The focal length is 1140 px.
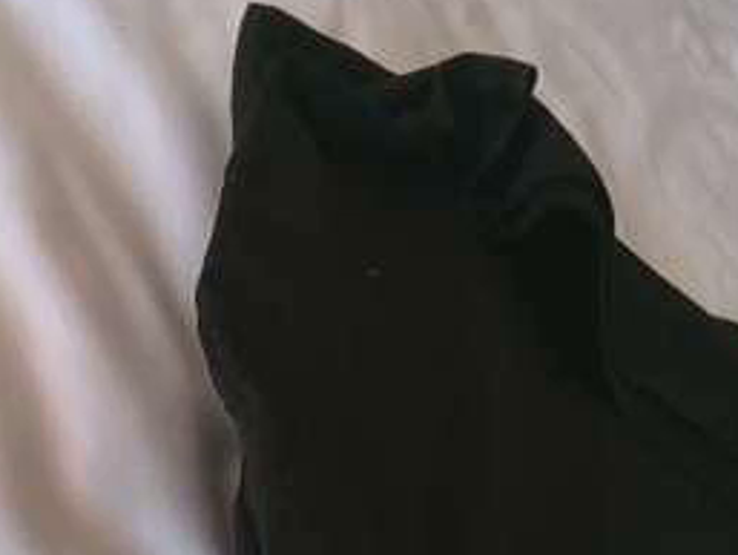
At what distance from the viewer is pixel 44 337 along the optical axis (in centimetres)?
24.9

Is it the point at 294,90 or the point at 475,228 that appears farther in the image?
the point at 475,228

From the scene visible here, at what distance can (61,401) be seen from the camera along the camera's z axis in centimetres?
23.9

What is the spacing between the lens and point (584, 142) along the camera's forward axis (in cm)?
57.1

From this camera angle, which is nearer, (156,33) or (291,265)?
(291,265)

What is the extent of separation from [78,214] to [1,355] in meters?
0.06

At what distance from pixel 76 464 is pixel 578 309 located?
0.23m

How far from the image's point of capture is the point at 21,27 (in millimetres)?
325

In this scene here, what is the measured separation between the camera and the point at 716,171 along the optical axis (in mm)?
676

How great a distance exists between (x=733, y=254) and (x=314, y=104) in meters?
0.32

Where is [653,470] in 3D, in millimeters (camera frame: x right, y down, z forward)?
(101, 69, 406)

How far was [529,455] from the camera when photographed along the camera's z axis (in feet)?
1.18

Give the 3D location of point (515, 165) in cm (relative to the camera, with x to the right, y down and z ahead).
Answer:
(5.0, -3.7, 41.1)

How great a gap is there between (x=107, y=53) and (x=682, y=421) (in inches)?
9.66

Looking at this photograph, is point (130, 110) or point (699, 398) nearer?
point (130, 110)

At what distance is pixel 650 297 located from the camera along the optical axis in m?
0.45

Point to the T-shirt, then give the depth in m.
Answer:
[558, 530], 0.348 m

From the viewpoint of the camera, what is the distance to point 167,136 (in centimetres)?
33.4
